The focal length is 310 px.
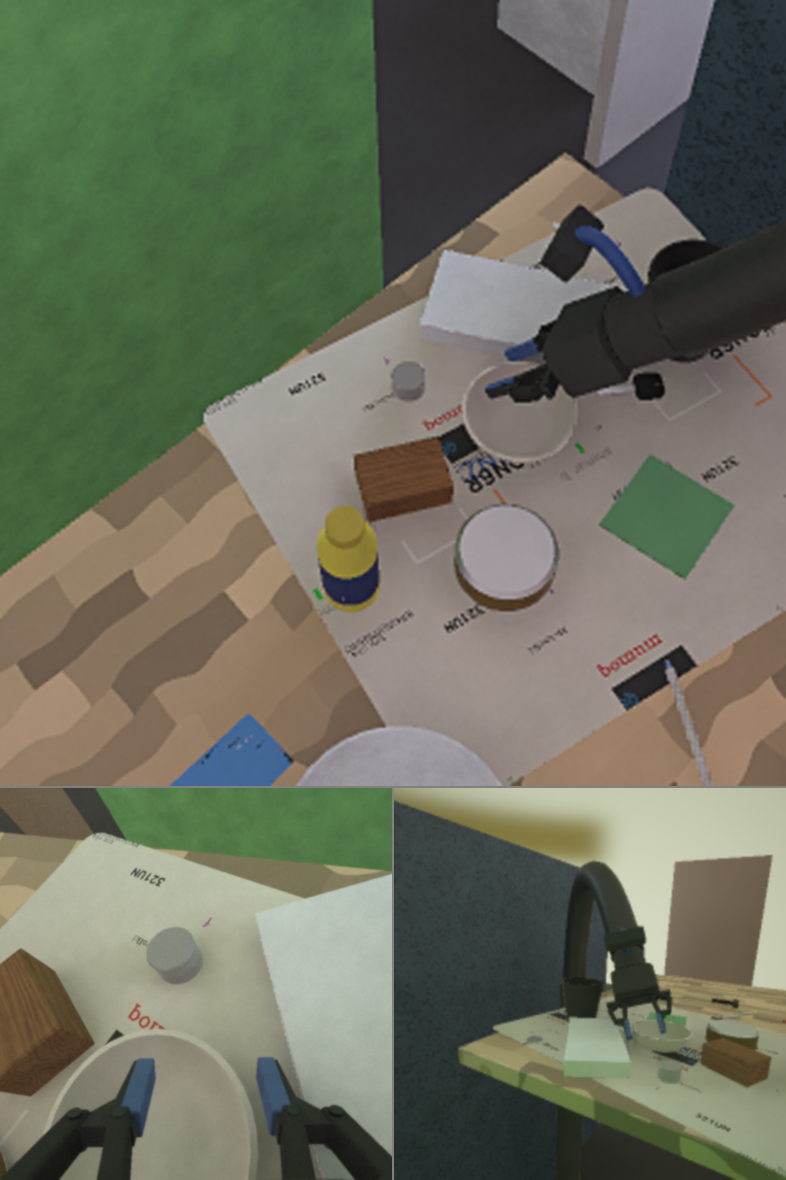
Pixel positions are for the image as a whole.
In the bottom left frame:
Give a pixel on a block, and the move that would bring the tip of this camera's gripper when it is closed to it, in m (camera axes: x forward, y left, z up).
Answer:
(22,1026), offset (0.039, 0.102, 0.015)

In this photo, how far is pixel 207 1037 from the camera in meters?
0.182

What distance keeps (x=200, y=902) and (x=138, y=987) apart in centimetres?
7.6

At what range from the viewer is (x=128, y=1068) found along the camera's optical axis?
6.78 inches

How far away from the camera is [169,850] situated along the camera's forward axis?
266 mm

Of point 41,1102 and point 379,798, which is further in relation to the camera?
point 379,798

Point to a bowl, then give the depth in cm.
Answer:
(179, 1110), 16.5 cm

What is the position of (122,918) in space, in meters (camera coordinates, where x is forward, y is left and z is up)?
(0.247, 0.056, 0.051)

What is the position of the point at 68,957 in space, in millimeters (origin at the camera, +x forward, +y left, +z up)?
(246, 98, 20)

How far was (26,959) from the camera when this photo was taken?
0.208 metres

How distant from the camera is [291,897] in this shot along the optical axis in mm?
207

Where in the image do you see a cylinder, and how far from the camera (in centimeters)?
(174, 956), 19.0 centimeters

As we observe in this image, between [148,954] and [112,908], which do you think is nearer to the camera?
[148,954]

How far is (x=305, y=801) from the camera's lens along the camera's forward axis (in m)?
0.508

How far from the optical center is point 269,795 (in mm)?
528

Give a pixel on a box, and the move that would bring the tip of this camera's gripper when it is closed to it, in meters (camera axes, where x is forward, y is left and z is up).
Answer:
(379, 1016), offset (-0.008, -0.076, 0.024)

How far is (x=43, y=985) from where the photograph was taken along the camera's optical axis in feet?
0.658

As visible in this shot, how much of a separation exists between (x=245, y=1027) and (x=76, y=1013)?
0.114 meters

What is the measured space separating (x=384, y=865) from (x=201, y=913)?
0.491 m

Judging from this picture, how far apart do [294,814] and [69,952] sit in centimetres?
47.8

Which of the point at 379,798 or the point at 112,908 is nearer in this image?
the point at 112,908
